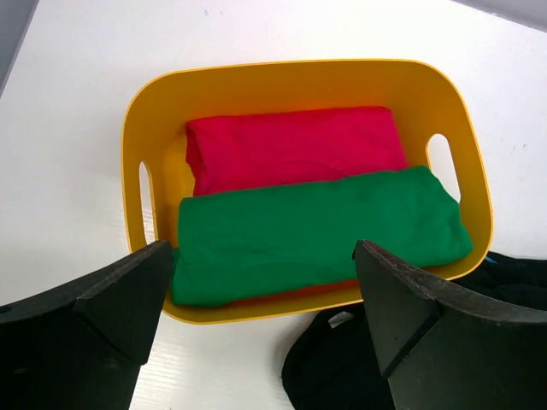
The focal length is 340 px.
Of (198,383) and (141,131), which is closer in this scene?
(141,131)

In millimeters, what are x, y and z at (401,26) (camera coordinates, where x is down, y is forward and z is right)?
(-256, 460, 174)

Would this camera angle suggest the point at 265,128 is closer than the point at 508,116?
Yes

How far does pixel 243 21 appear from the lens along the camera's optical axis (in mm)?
421

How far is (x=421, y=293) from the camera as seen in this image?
0.09 meters

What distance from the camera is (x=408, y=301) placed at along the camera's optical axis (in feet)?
0.30

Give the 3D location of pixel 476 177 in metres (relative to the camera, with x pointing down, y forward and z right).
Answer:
(-0.030, 0.309, 0.187)

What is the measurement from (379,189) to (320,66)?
123mm

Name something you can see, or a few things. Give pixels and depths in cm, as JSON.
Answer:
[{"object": "yellow tub", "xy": [299, 67], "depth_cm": 29.8}]

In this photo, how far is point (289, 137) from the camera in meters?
0.34

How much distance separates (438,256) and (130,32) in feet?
1.36

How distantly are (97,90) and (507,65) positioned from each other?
0.55 m

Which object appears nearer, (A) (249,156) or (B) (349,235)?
(B) (349,235)

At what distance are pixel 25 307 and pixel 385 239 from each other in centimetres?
25.3

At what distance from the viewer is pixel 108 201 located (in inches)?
14.11

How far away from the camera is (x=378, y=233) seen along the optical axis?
0.28 meters

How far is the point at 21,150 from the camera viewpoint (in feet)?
1.16

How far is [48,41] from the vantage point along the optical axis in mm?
375
